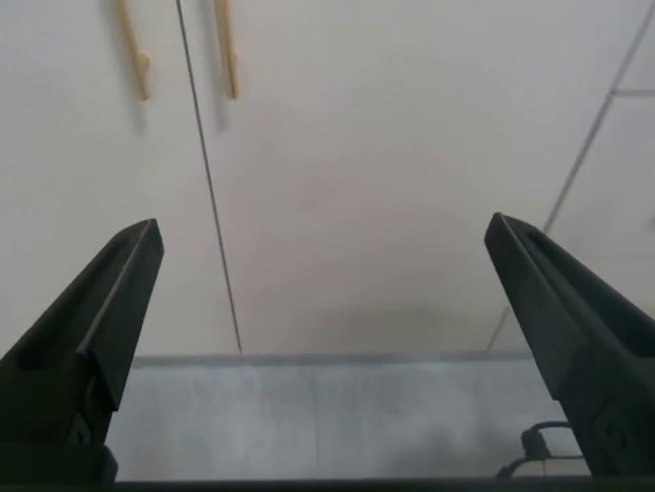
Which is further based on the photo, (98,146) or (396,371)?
(396,371)

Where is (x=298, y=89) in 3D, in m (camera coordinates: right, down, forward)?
(-0.028, -0.145, 0.417)

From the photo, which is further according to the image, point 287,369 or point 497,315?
point 287,369

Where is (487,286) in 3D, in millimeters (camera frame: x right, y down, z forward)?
(219, 56, 634)

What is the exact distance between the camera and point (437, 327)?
699mm

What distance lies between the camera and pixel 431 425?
0.778 meters

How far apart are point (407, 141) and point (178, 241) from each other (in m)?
0.294

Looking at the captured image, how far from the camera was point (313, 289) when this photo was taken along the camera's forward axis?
621 mm

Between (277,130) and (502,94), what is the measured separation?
0.217m

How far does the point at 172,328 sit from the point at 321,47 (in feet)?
1.542

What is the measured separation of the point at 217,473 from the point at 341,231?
467 millimetres

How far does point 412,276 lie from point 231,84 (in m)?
0.352

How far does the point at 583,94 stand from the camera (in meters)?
0.444

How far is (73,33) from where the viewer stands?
0.366m

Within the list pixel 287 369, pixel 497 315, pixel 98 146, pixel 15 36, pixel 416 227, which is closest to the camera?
pixel 15 36

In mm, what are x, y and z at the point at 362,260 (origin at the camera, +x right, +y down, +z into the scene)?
(43, 19, 584)

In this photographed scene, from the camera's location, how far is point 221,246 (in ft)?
1.821

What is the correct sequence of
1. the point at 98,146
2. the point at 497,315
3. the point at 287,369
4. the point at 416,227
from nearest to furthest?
the point at 98,146 < the point at 416,227 < the point at 497,315 < the point at 287,369

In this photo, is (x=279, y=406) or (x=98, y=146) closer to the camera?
(x=98, y=146)

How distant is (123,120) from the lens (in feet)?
1.396

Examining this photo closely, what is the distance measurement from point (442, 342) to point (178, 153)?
1.636ft

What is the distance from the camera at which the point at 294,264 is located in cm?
58.3

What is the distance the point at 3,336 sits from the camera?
655 millimetres
